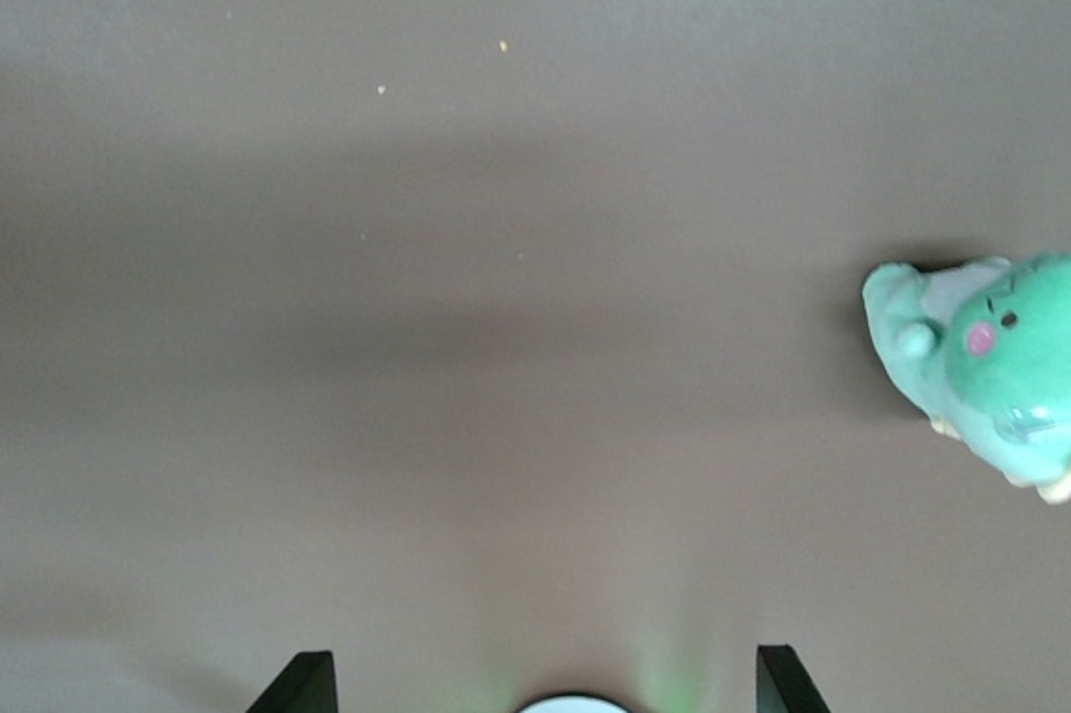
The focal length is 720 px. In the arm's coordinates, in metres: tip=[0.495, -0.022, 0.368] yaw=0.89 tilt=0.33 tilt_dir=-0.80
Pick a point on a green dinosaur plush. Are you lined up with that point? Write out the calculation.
Green dinosaur plush: at (1022, 365)
Spot straight below the gripper: (593, 259)
Offset right in the image: about 0.220 m
Offset up in the image: about -0.013 m
Image right, in the arm's axes = (cos(yaw), sin(yaw)) = (cos(0.89), sin(0.89)) = (0.629, 0.777)
Image up, in the arm's axes = (-sin(yaw), cos(yaw)) = (-0.777, 0.629)
Move = offset right * image right + offset up * image up = 0.220 * (0.629, 0.777) + (-0.013) * (-0.777, 0.629) = (0.148, 0.163) m
New position = tip + move = (0.495, -0.022) + (0.148, 0.163) = (0.643, 0.141) m
Length of the move = sqrt(0.148^2 + 0.163^2) = 0.220 m
Lined up (within 0.02 m)? 0.220 >= 0.02, so no
